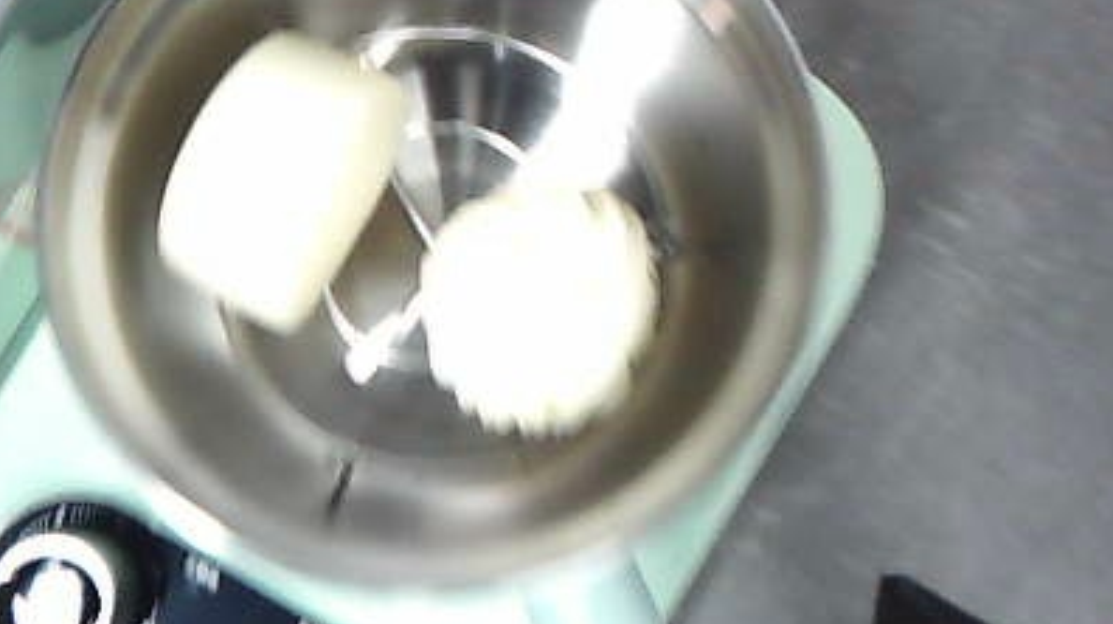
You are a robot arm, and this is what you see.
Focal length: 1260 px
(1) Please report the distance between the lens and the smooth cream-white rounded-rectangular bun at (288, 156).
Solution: About 25.8 centimetres.
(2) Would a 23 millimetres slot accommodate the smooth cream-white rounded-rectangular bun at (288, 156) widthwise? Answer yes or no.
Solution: No.
